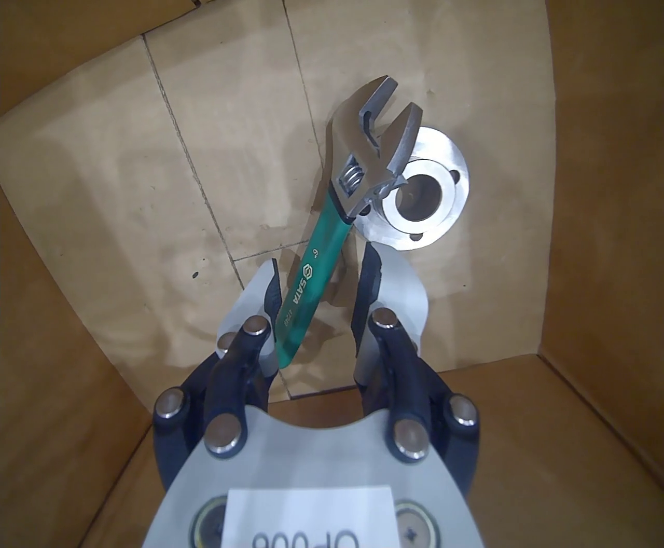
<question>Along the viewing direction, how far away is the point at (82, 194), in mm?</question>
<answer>124 millimetres</answer>
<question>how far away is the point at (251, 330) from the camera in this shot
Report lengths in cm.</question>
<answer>8 centimetres</answer>
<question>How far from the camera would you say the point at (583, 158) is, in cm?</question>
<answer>10 centimetres</answer>
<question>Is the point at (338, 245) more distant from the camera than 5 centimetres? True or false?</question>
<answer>true</answer>
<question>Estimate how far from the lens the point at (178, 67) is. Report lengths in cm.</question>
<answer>10 centimetres</answer>
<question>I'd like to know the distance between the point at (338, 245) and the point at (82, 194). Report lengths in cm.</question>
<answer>14 centimetres</answer>
